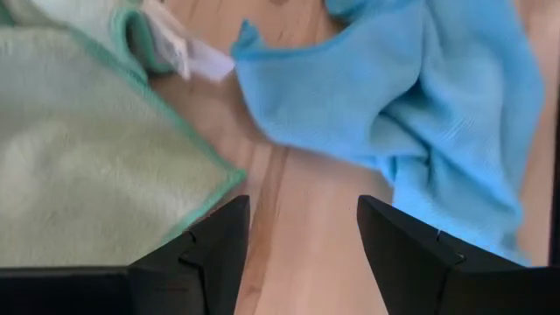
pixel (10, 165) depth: 14 centimeters
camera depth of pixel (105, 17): 14 centimeters
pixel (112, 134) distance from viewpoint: 15 centimeters
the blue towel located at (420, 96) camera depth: 17 centimeters
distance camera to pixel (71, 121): 15 centimeters
